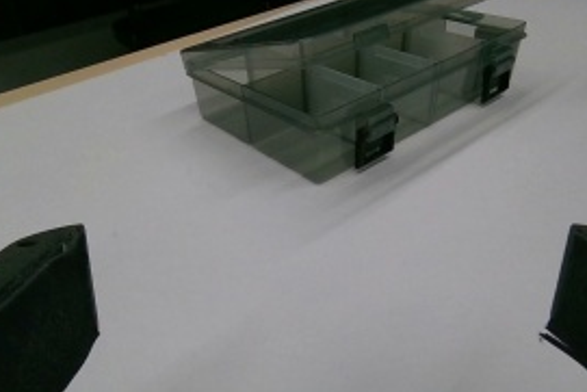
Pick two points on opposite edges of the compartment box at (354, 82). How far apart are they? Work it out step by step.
Actual size ≈ 21.3 cm
Edges: (219, 125), (523, 31)
Apparent size = √((523 - 219)² + (125 - 31)²) = 318 px
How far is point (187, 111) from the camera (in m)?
0.348
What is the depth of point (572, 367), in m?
0.163
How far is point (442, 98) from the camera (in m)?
0.295
